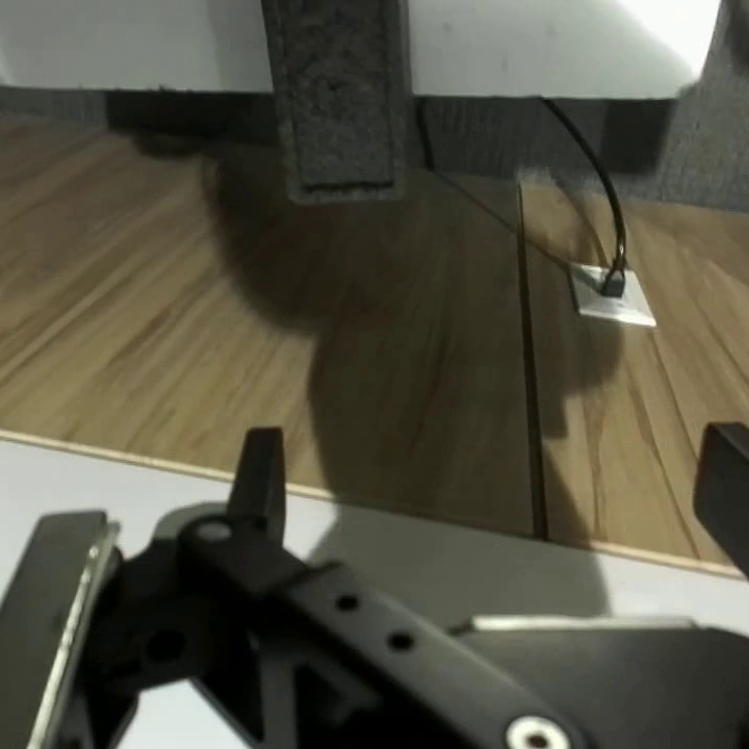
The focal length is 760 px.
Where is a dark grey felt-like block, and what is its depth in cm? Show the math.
Pixel: (338, 43)
Endpoints: (276, 102), (408, 96)
Apparent size = √((408 - 276)² + (102 - 96)²) = 132 px
True size ≈ 5.0 cm
Depth = focal length × true size / apparent size = 760 × 5.0 / 132 = 28.8 cm
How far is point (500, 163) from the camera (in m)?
1.168
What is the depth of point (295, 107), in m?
0.291
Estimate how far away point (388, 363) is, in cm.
67.8
